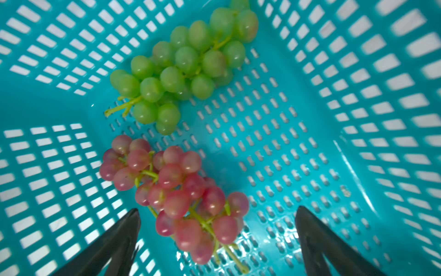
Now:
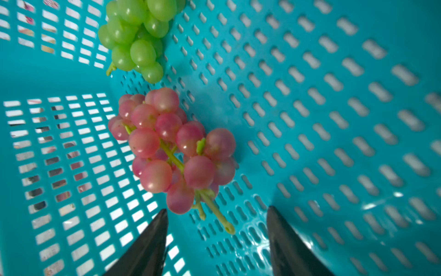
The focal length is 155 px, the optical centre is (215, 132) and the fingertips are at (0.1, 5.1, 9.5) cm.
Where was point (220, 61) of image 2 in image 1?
[234, 134]
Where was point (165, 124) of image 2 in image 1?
[194, 185]
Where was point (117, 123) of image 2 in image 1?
[123, 172]
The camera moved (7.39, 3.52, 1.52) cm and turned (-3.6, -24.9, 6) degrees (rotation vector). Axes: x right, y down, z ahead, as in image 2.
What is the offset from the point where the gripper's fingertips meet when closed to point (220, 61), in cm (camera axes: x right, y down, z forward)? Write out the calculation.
Match in image 1: (234, 134)
Lens distortion: small
Corrected for the turn = (234, 134) rotated by (3.6, 24.9, -6) degrees = (311, 117)
Disparity in x = 311 - 220 = 91 px
Pixels from centre = 311 - 215 = 96 px
Depth = (focal length · move right - pixels from centre · move ahead) / disparity = (155 · 7.39 - 96 · 1.52) / 91 = (1145.45 - 145.92) / 91 = 999.53 / 91 = 11.0 cm
Right of the camera ≈ 0.4 cm
Down from the camera ≈ -4.7 cm
Offset = (right, down, depth) - fingertips = (0.4, -4.7, 11.0) - (0.1, 5.1, 9.5) = (0.3, -9.8, 1.5) cm
Between the fingers? no
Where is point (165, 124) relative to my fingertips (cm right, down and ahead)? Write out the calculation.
Match in image 1: (194, 185)
Lens distortion: small
Corrected for the turn = (194, 185) rotated by (3.6, 24.9, -6) degrees = (268, 175)
Disparity in x = 268 - 165 = 103 px
Pixels from centre = 268 - 215 = 53 px
Depth = (focal length · move right - pixels from centre · move ahead) / disparity = (155 · 7.39 - 53 · 1.52) / 103 = (1145.45 - 80.56) / 103 = 1064.89 / 103 = 10.3 cm
Right of the camera = (x - centre x) · depth / focal length = (165 - 215) · 10.3 / 155 = -3.3 cm
Down from the camera = (y - centre y) · depth / focal length = (124 - 132) · 10.3 / 155 = -0.5 cm
Offset = (right, down, depth) - fingertips = (-3.3, -0.5, 10.3) - (0.1, 5.1, 9.5) = (-3.4, -5.6, 0.8) cm
Between the fingers? no
